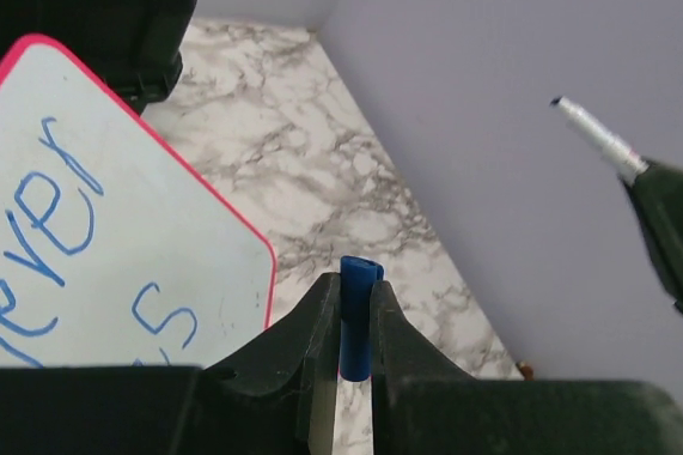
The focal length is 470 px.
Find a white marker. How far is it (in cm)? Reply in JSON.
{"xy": [627, 162], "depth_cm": 19.6}
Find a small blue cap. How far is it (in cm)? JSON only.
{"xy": [359, 272], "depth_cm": 13.8}
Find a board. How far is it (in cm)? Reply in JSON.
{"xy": [122, 264], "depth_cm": 32.2}
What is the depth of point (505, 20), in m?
0.674
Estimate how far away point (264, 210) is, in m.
0.584
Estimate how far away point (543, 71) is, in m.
0.660
